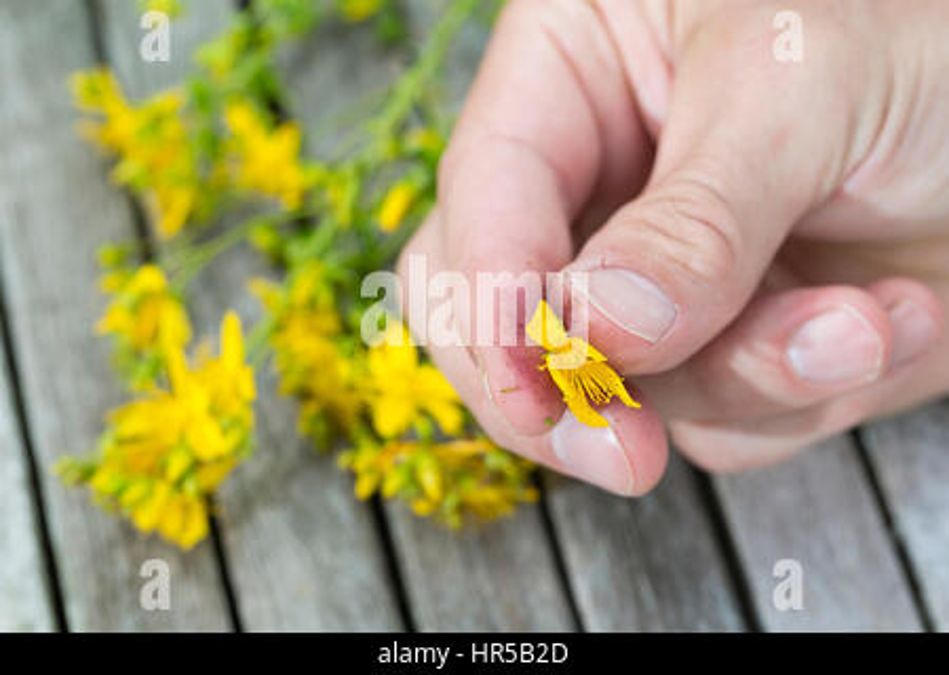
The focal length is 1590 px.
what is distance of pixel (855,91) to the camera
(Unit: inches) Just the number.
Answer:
13.0
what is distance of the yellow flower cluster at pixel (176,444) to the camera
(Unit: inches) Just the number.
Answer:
14.7
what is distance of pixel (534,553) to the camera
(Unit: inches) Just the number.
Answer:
15.6
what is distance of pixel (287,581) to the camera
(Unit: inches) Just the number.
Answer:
15.6
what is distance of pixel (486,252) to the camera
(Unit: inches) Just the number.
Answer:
13.0
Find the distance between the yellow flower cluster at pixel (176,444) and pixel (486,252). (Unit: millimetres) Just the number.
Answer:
94
